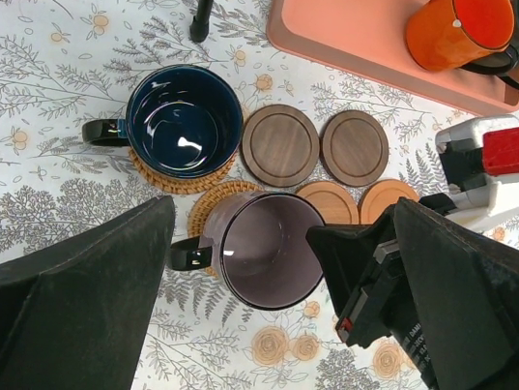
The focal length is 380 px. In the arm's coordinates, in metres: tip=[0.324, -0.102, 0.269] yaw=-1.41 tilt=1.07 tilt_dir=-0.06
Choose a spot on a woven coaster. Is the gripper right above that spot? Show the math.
Woven coaster: at (200, 187)
Spot straight below the gripper: (194, 213)
Error right in the picture ≈ 0.004 m
Error up in the picture ≈ 0.026 m
Picture right, in the arm's axes = (cos(yaw), sin(yaw)) = (cos(-1.41), sin(-1.41)) = (0.160, -0.987)
Picture up, in the arm's axes = (-sin(yaw), cos(yaw)) = (0.987, 0.160)
Move = error right × picture right + error up × picture up = 0.004 × (0.160, -0.987) + 0.026 × (0.987, 0.160) = (0.026, 0.000) m
New position = tip + move = (0.324, -0.102) + (0.026, 0.000) = (0.350, -0.102) m
Length of the move = √(0.026² + 0.000²) = 0.026 m
Lined up (within 0.02 m)? 0.026 ≥ 0.02, so no
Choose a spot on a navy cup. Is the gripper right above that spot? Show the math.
Navy cup: at (181, 126)
Spot straight below the gripper: (194, 213)
Error right in the picture ≈ -0.018 m
Error up in the picture ≈ 0.083 m
Picture right, in the arm's axes = (cos(yaw), sin(yaw)) = (cos(-1.41), sin(-1.41)) = (0.160, -0.987)
Picture up, in the arm's axes = (-sin(yaw), cos(yaw)) = (0.987, 0.160)
Move = error right × picture right + error up × picture up = -0.018 × (0.160, -0.987) + 0.083 × (0.987, 0.160) = (0.079, 0.031) m
New position = tip + move = (0.324, -0.102) + (0.079, 0.031) = (0.403, -0.071) m
Length of the move = √(0.079² + 0.031²) = 0.085 m
Lined up (within 0.02 m)? 0.085 ≥ 0.02, so no
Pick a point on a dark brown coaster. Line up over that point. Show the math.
Dark brown coaster: at (355, 140)
Spot straight below the gripper: (194, 213)
Error right in the picture ≈ 0.178 m
Error up in the picture ≈ 0.085 m
Picture right, in the arm's axes = (cos(yaw), sin(yaw)) = (cos(-1.41), sin(-1.41)) = (0.160, -0.987)
Picture up, in the arm's axes = (-sin(yaw), cos(yaw)) = (0.987, 0.160)
Move = error right × picture right + error up × picture up = 0.178 × (0.160, -0.987) + 0.085 × (0.987, 0.160) = (0.112, -0.162) m
New position = tip + move = (0.324, -0.102) + (0.112, -0.162) = (0.436, -0.264) m
Length of the move = √(0.112² + (-0.162)²) = 0.197 m
Lined up already (within 0.02 m)? 0.197 ≥ 0.02, so no
